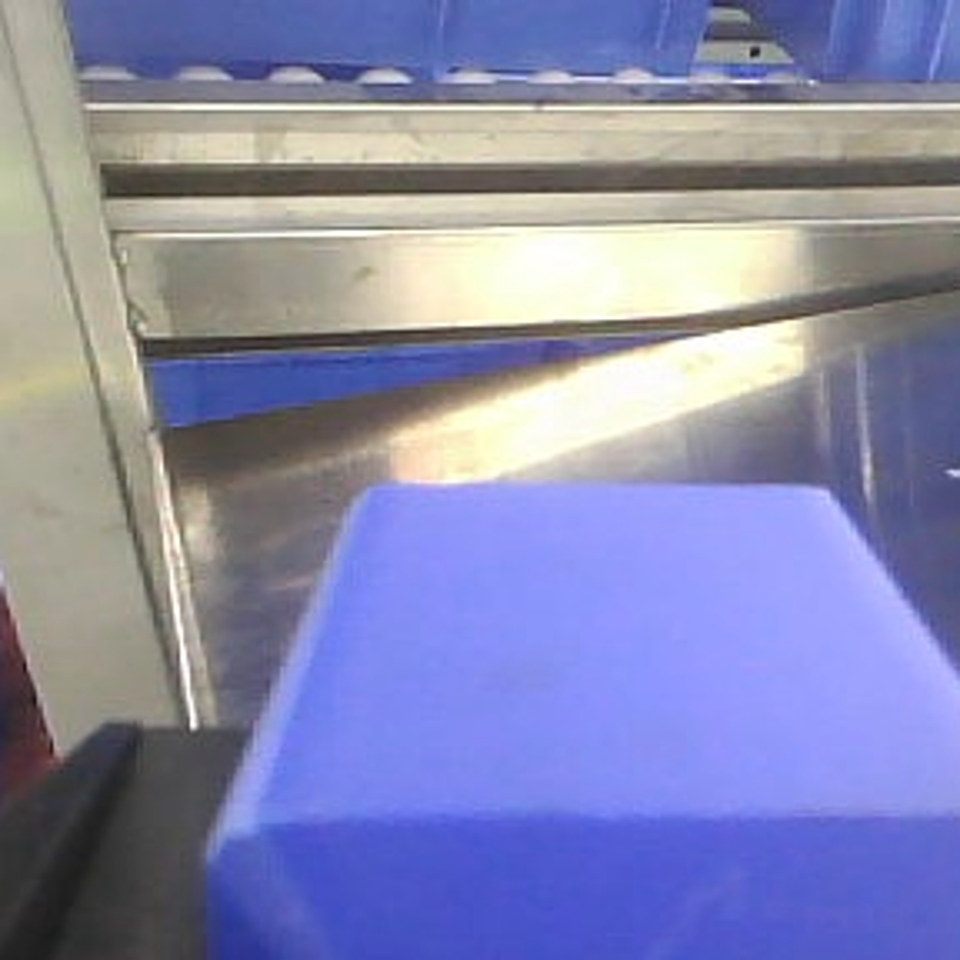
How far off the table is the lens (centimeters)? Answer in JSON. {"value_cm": 32.7}
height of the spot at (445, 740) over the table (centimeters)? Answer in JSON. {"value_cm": 26.4}
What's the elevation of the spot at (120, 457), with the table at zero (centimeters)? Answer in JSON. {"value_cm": 0.0}
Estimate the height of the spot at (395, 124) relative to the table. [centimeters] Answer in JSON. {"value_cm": 7.7}
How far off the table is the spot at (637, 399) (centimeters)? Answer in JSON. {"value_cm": 0.0}
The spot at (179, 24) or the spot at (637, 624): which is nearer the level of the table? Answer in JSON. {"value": "spot at (179, 24)"}
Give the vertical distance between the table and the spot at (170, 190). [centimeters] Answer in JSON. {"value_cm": 6.8}
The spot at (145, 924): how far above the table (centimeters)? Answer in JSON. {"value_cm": 25.0}
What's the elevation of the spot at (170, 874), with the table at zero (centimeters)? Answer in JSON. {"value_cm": 24.9}
